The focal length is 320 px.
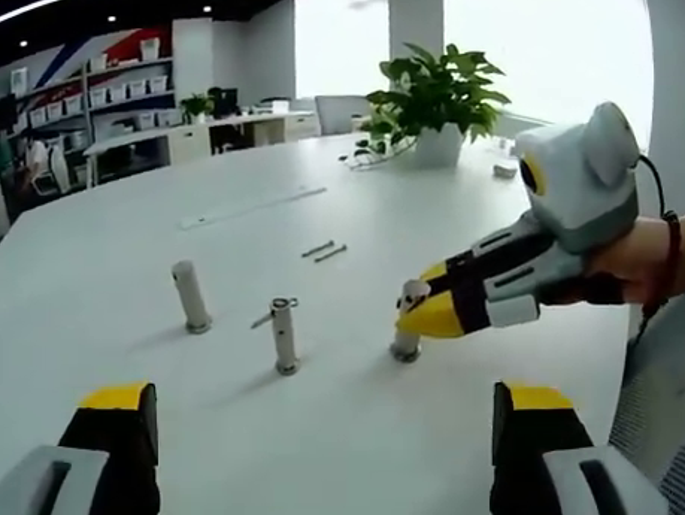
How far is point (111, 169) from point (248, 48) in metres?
3.356

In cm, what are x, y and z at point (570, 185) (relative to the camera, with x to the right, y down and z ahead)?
(12.2, -3.6, 13.2)

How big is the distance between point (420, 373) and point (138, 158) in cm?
448.4

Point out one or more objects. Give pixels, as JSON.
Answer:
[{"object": "bright window", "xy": [521, 21]}]

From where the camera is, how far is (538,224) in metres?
0.191

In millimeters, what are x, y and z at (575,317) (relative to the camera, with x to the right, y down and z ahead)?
(257, 66, 274)

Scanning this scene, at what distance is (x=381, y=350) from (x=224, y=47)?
19.917 ft

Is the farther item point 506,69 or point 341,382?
point 506,69

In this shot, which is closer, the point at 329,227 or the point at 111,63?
the point at 329,227

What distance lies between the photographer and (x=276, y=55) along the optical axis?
13.640 ft

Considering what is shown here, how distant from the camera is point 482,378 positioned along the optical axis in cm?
21.9

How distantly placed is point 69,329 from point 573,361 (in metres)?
0.501

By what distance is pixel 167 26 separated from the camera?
3.713 metres

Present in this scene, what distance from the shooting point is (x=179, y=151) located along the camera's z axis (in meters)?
2.502

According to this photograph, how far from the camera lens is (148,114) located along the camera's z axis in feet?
13.134

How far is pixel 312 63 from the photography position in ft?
12.130

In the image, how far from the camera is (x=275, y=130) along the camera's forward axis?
3314 mm

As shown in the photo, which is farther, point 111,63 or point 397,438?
point 111,63
